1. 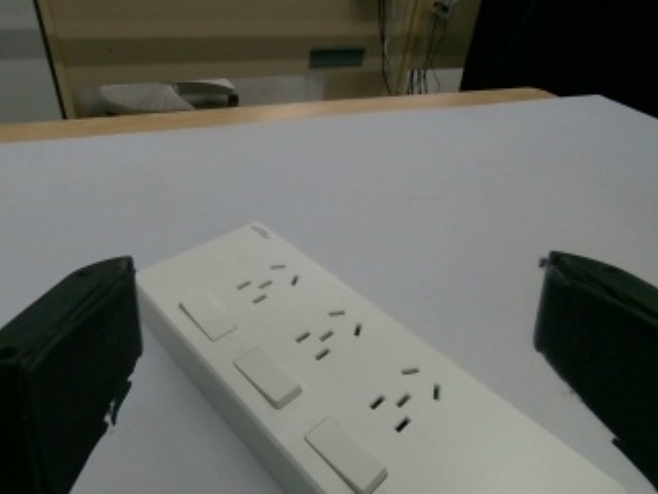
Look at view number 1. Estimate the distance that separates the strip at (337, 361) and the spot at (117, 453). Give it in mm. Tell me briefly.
roughly 97 mm

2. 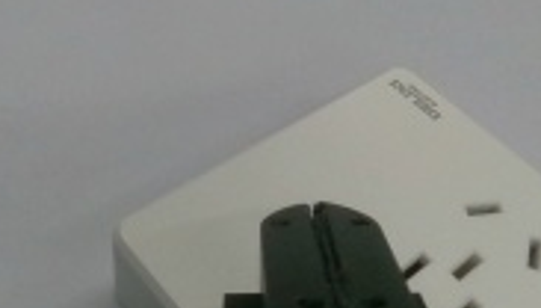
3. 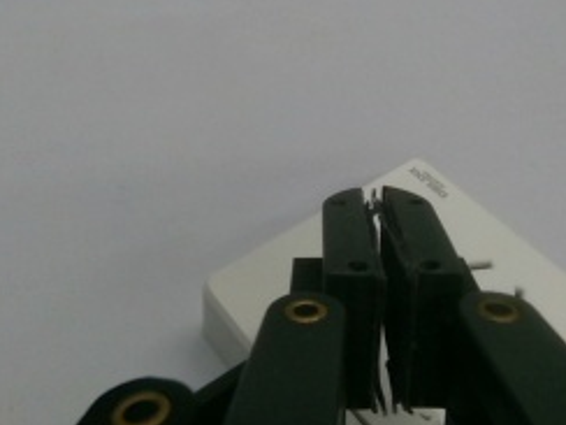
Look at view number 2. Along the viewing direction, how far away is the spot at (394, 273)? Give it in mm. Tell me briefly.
About 84 mm.

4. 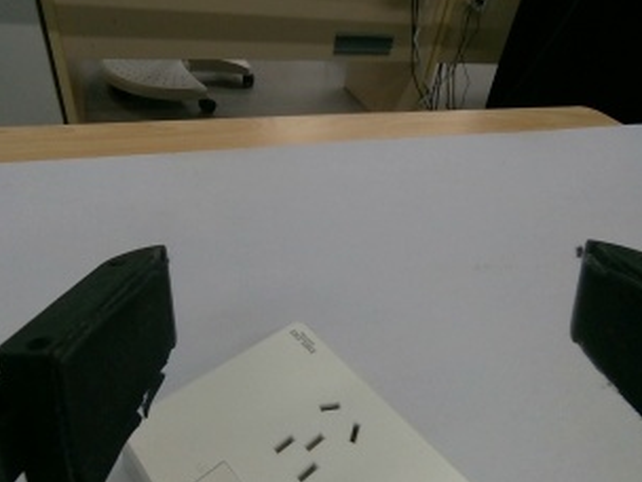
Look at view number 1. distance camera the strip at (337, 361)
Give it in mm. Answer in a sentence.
I'd say 194 mm.

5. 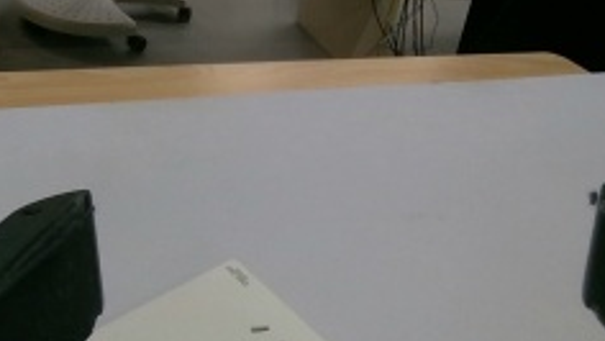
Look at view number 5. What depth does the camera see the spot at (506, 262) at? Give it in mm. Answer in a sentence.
The depth is 350 mm.

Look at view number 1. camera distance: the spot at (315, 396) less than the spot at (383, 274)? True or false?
True

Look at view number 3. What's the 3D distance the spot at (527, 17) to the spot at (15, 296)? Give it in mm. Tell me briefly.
~301 mm

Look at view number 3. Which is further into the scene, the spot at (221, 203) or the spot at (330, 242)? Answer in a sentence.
The spot at (221, 203) is more distant.

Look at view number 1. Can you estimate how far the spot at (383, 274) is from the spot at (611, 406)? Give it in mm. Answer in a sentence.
That's roughly 204 mm.

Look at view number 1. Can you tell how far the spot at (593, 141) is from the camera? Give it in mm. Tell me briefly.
Looks like 517 mm.

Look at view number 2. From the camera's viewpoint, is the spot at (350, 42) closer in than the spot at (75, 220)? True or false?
False

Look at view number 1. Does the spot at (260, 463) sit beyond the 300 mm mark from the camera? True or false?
False

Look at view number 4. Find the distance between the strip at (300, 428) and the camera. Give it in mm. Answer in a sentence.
It's 168 mm away.

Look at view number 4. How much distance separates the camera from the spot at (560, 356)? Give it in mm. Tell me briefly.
248 mm, roughly.

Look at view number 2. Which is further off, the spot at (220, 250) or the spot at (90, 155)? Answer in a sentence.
The spot at (90, 155), it's more distant.

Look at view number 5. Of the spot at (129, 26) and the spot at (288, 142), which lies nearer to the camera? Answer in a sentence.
The spot at (288, 142) sits closer.

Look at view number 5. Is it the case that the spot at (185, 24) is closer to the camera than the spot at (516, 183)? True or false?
False

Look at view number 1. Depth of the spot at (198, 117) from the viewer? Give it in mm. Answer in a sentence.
I'd estimate 486 mm.

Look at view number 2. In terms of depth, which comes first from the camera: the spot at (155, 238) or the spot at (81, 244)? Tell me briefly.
Going with the spot at (155, 238).

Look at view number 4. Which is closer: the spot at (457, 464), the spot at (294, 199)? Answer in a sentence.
The spot at (457, 464) is in front.

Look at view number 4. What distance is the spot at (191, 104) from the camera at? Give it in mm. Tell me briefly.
Somewhere near 1727 mm.

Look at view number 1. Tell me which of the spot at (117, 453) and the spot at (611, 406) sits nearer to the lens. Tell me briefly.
Going with the spot at (611, 406).

